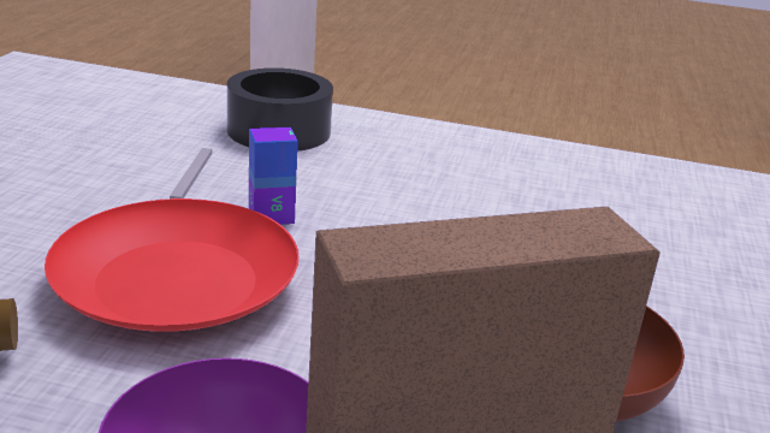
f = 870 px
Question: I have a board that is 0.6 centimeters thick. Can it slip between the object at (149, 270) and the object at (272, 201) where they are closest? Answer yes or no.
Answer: Yes

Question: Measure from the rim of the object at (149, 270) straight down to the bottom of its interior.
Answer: 2.1 centimeters

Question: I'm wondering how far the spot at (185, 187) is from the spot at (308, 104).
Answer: 14.7 centimeters

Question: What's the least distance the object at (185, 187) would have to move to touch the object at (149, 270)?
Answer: 4.1 centimeters

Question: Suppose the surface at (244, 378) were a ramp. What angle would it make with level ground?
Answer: 72 deg

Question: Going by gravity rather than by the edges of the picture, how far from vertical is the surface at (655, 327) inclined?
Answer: 8 deg

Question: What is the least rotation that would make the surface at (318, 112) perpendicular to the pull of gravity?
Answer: 90 deg

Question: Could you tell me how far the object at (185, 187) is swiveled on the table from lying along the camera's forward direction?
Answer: 2 deg

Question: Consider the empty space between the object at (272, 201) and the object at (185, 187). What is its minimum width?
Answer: 5.6 centimeters

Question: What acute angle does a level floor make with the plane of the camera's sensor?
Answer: 62 deg

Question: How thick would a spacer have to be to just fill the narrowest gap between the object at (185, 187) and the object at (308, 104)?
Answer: 3.4 centimeters

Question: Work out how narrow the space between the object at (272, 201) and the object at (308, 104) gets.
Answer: 11.5 centimeters

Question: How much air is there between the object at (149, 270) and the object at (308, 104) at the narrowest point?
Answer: 15.4 centimeters

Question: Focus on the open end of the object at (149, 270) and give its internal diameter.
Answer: 16.5 centimeters

